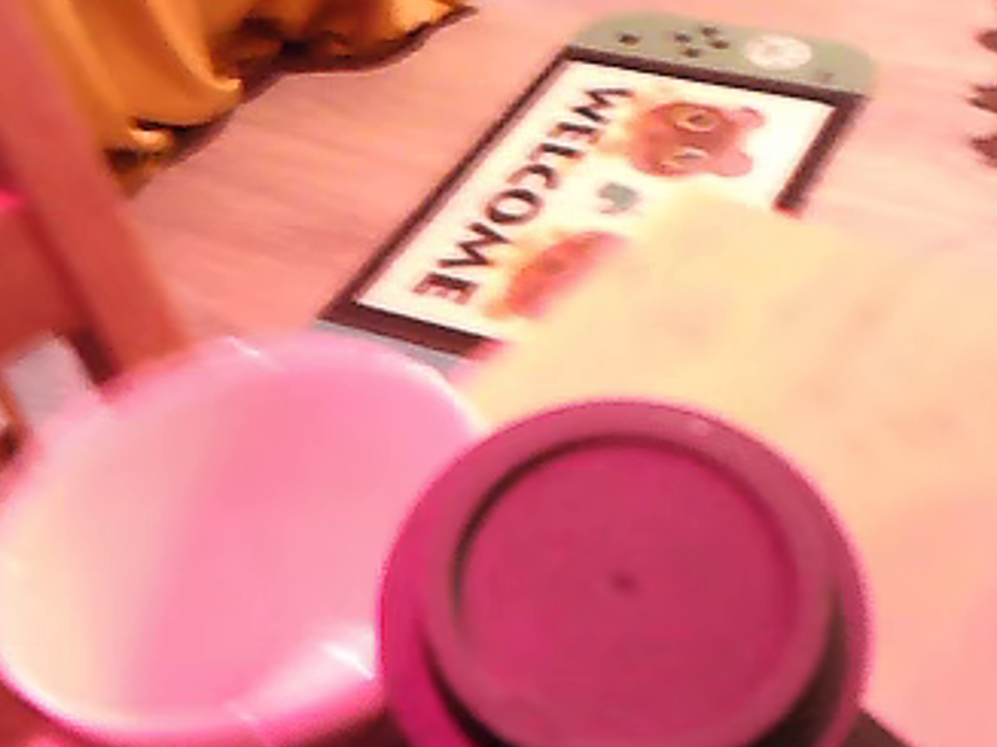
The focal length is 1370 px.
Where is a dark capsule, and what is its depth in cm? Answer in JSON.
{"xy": [620, 623], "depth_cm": 9.6}
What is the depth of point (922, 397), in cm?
33.2
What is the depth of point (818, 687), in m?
0.10
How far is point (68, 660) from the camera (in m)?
0.22
